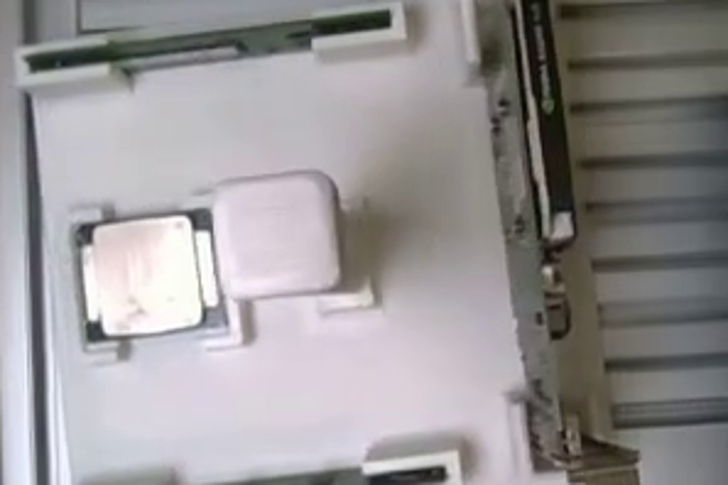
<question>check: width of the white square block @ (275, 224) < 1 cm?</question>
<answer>no</answer>
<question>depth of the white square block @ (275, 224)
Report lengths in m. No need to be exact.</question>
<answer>roughly 0.23 m</answer>
